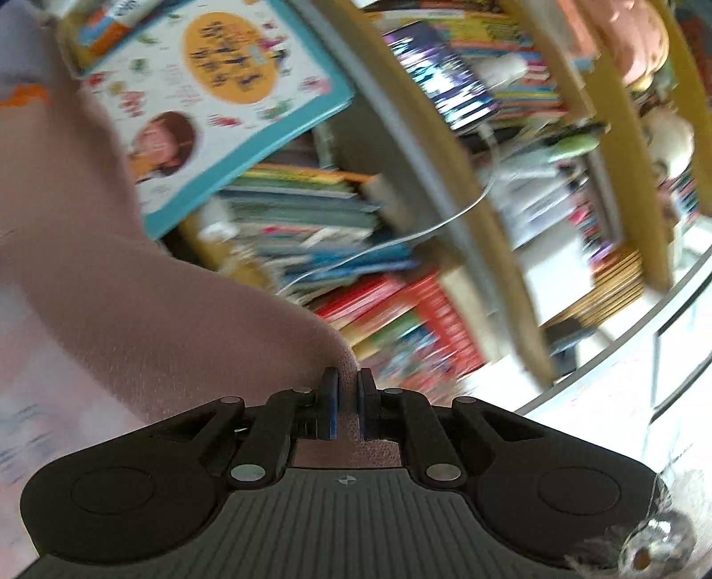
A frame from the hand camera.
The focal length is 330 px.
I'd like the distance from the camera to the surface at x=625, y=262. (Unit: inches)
I'd say 16.2 in.

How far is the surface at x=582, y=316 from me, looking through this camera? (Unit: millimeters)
It's 417 mm away.

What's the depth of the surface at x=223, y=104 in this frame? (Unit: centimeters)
30.3 cm from the camera.

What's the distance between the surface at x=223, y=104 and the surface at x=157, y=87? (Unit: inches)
3.4 in or so.

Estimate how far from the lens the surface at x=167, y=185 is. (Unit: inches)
Close to 12.2 in.

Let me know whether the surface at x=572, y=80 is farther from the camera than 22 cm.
yes

